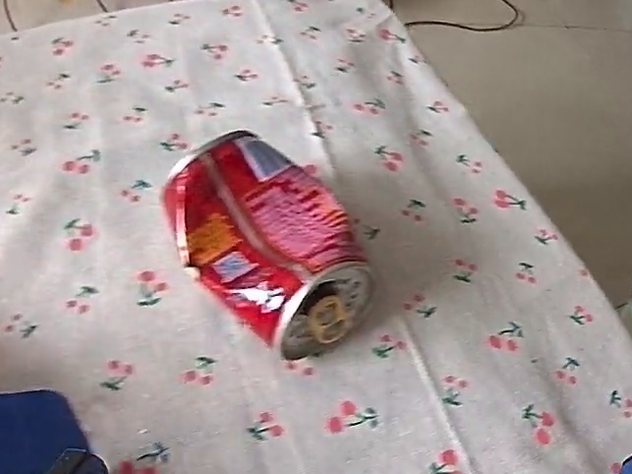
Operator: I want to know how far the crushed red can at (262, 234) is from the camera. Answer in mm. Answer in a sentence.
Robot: The crushed red can at (262, 234) sits 232 millimetres from the camera.
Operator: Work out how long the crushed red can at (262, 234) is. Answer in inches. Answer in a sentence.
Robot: Based on the photo, the length of the crushed red can at (262, 234) is estimated at 3.7 inches.
